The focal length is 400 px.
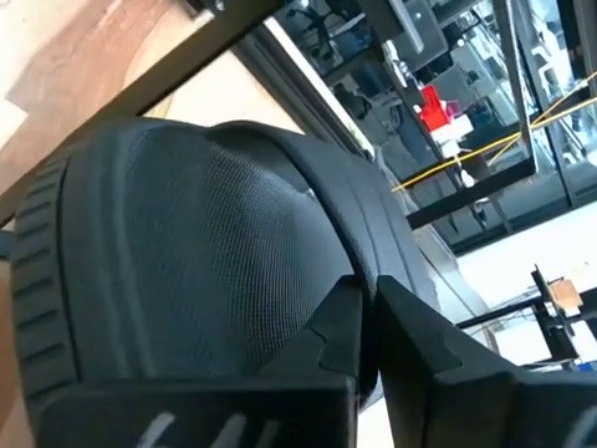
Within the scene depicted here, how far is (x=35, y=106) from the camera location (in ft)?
0.627

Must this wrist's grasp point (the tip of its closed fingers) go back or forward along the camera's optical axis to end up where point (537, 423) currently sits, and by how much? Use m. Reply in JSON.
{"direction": "back", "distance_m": 0.074}

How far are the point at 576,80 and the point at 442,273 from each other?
2.332 metres

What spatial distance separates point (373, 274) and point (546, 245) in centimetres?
580.3

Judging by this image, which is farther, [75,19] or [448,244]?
[448,244]

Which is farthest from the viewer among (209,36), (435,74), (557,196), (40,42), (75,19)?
(557,196)

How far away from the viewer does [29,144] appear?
0.593 feet

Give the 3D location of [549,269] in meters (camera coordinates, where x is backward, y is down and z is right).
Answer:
(-4.846, 0.579, 3.194)

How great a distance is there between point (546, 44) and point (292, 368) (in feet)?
14.049

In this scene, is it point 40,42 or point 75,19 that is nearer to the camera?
point 40,42

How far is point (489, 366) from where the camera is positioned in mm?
60

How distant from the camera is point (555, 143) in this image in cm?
450.8

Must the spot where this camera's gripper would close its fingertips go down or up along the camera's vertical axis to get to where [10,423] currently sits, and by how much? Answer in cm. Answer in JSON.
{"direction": "down", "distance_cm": 4.4}

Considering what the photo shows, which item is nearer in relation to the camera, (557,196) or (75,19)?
(75,19)

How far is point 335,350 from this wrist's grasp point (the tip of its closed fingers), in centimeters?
4.5

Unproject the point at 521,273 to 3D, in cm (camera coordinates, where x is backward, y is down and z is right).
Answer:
(-504.8, 64.8, 294.2)

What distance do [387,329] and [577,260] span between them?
576.7 cm

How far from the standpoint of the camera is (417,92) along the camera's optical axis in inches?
85.63

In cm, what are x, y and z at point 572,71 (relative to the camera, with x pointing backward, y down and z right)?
(-351.2, -142.2, 255.4)

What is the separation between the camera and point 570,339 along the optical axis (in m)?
2.542

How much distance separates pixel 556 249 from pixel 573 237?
0.255 metres

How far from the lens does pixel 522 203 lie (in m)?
5.212

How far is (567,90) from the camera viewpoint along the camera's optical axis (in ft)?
11.834

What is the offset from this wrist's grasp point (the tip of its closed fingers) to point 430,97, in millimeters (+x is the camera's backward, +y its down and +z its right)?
(-2145, -744, 743)

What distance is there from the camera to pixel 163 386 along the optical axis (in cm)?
3.6

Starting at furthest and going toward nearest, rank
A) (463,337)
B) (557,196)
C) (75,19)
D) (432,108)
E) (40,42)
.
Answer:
(557,196) → (432,108) → (75,19) → (40,42) → (463,337)

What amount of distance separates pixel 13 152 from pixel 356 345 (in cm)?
17.1
